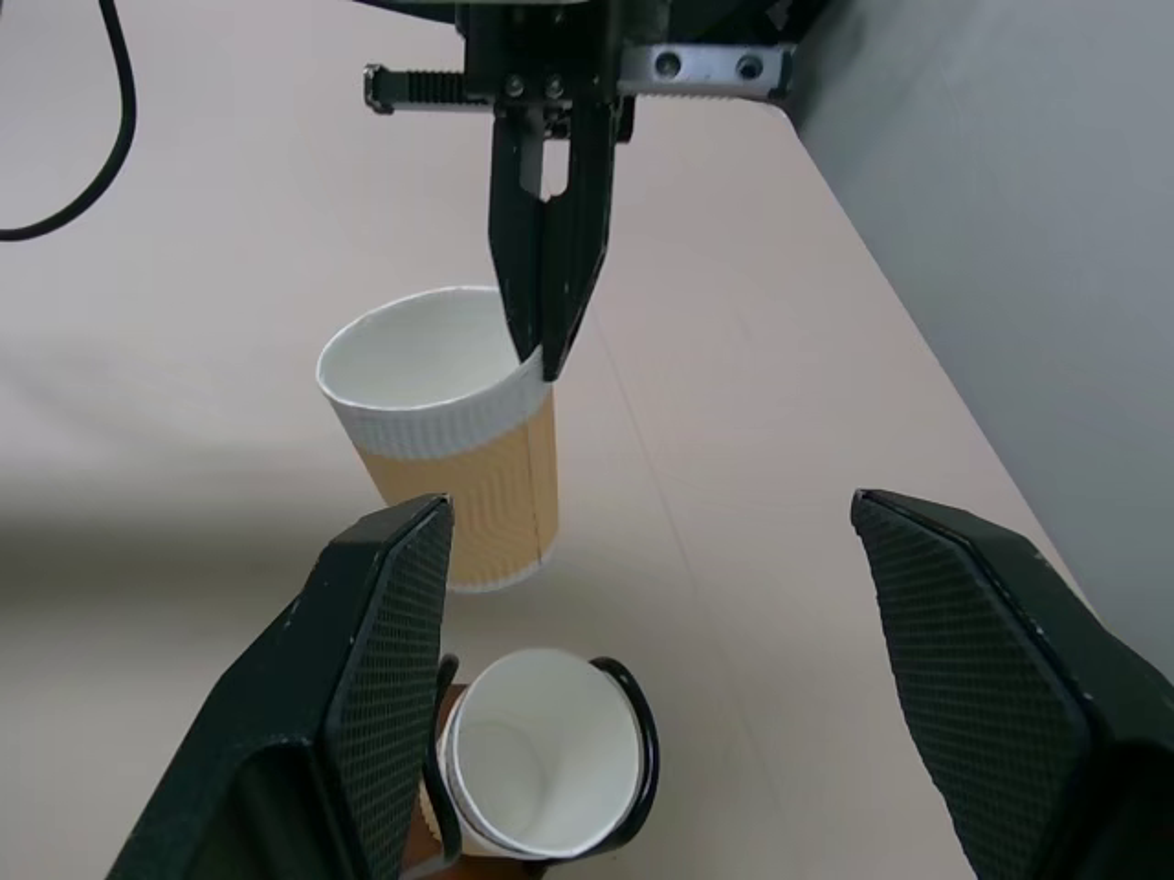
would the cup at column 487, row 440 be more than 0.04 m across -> yes
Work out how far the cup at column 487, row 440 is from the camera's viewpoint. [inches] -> 8.2 in from the camera.
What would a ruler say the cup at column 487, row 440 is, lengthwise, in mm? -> Around 107 mm long.
